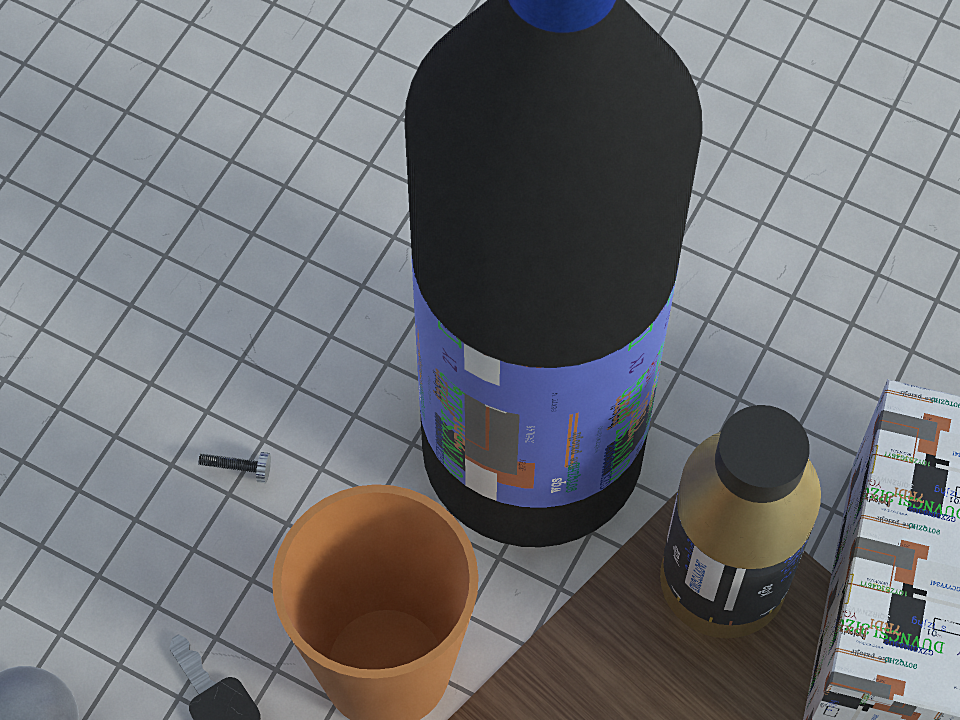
* **the bottle located at (740, 523) or the bolt located at (240, 464) in front:** The bottle
* **point (353, 506) depth value:** 70 centimetres
* **nearest to cam (the cup located at (377, 598)|point (571, 354)):** Point (571, 354)
* **real distance the cup located at (377, 598) to point (465, 560):** 8 centimetres
* **estimated depth of point (957, 715):** 68 centimetres
* **point (465, 560) depth (from camera):** 69 centimetres
* **depth to point (246, 82):** 89 centimetres
* **point (436, 494) camera range:** 80 centimetres
